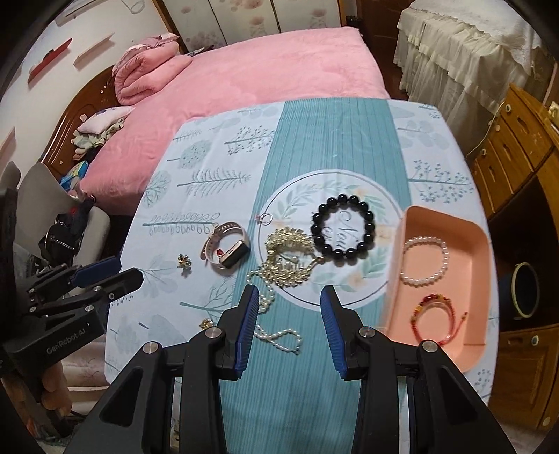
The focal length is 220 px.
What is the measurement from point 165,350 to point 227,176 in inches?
13.36

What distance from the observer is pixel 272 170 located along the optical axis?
0.34m

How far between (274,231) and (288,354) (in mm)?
159

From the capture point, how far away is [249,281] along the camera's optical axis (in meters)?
0.27

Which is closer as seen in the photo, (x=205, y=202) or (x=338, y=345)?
(x=338, y=345)

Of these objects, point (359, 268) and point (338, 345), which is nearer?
point (338, 345)

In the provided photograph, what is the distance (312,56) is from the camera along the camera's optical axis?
0.80 meters

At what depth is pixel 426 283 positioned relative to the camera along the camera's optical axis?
222mm

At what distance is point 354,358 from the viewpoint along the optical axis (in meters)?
0.07

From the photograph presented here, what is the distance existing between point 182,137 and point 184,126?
0.06 metres

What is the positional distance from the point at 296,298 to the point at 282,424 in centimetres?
17.0

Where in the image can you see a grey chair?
(45, 196)

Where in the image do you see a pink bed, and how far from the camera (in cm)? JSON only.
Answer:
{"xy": [262, 66], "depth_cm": 84.3}

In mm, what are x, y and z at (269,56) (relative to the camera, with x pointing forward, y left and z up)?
(912, 114, 1086)

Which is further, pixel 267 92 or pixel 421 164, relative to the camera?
pixel 267 92

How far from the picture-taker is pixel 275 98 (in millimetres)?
655

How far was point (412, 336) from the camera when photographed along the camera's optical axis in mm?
203

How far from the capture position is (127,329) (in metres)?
0.28

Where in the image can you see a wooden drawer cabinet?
(517, 147)

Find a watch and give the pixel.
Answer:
(227, 248)

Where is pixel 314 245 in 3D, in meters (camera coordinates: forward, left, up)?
(0.275, -0.033, -0.007)

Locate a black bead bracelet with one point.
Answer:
[342,231]

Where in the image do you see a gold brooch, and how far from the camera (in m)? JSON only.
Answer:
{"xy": [184, 261], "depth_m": 0.295}
